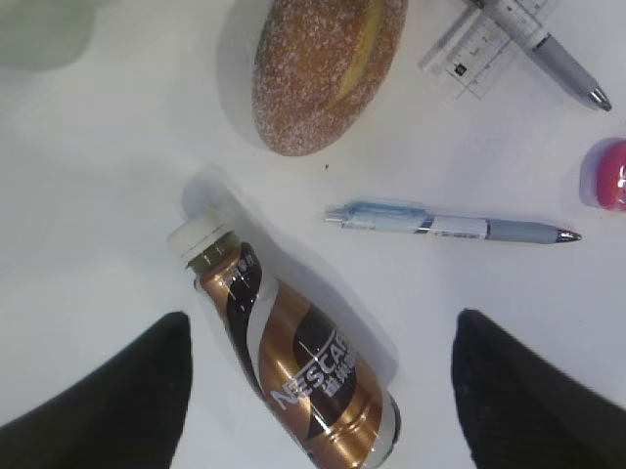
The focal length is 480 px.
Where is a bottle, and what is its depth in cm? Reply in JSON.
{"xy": [300, 365], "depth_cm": 24.8}
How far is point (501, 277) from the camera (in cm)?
29.4
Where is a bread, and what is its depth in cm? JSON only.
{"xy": [325, 54], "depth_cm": 21.3}
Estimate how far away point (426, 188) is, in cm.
28.4
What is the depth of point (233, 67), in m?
0.27
